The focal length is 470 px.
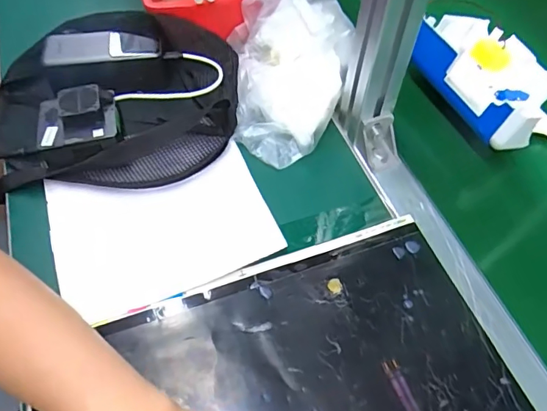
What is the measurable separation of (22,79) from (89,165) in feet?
0.536

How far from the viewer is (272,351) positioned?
15.19 inches

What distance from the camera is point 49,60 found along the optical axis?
51.1 cm

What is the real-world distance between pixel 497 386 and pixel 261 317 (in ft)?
0.635

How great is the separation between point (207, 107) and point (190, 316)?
222mm

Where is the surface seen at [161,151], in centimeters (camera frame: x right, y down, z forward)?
(-11.7, -5.7, 49.3)

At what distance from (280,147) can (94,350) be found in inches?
10.76

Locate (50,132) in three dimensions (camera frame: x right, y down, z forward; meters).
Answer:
(-0.220, -0.072, 0.468)

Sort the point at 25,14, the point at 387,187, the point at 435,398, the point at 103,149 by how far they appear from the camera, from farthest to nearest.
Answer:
1. the point at 25,14
2. the point at 387,187
3. the point at 103,149
4. the point at 435,398

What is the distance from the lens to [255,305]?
0.402m

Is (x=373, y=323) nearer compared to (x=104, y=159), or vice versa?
(x=373, y=323)

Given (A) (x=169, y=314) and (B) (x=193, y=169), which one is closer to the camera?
(A) (x=169, y=314)

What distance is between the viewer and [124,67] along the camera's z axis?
0.524 m

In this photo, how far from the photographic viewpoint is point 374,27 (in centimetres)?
41.2

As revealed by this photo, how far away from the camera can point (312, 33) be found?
0.507m

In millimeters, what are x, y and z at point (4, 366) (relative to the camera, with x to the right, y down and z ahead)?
(-177, 105, 312)

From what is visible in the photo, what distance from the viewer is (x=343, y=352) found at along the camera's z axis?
38.7 centimetres

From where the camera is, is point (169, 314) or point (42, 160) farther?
point (42, 160)

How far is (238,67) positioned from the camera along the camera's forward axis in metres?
0.530

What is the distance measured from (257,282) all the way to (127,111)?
0.792ft

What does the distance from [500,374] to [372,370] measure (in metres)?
0.101

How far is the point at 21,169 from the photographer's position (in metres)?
0.478

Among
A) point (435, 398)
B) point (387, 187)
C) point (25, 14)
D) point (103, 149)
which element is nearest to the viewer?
point (435, 398)
